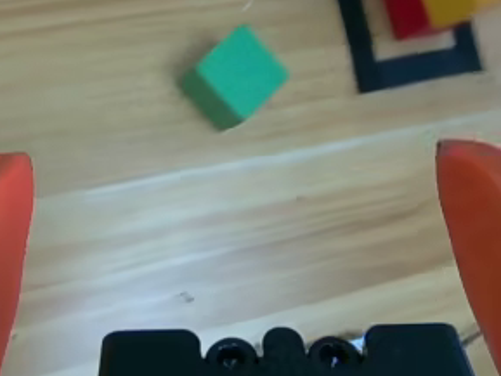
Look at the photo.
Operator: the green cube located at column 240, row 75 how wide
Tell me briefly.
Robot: Probably around 2.1 inches.
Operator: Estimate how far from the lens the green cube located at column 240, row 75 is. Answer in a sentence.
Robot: The depth is 14.7 inches.
